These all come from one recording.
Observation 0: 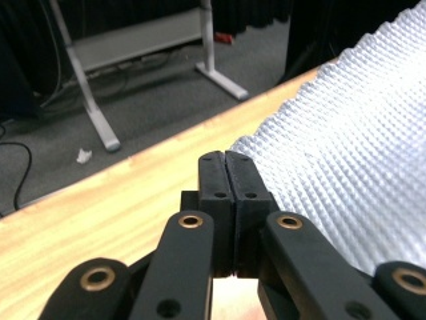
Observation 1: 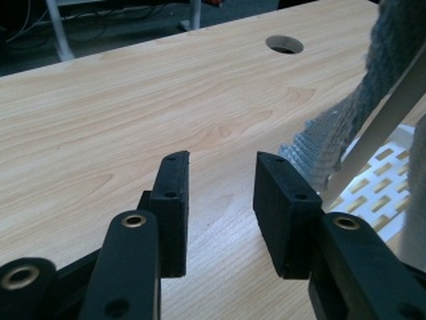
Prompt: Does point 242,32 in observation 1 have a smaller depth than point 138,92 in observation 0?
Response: Yes.

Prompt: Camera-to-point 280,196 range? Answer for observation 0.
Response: 0.4 feet.

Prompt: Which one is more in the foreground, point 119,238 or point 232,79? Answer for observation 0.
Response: Point 119,238.

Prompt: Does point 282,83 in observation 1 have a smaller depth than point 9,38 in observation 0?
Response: Yes.

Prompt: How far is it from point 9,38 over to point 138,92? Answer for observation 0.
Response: 2.3 feet.

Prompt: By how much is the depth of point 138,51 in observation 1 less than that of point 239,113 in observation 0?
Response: 0.3 feet.

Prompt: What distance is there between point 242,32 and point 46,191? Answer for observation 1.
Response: 1.0 feet.

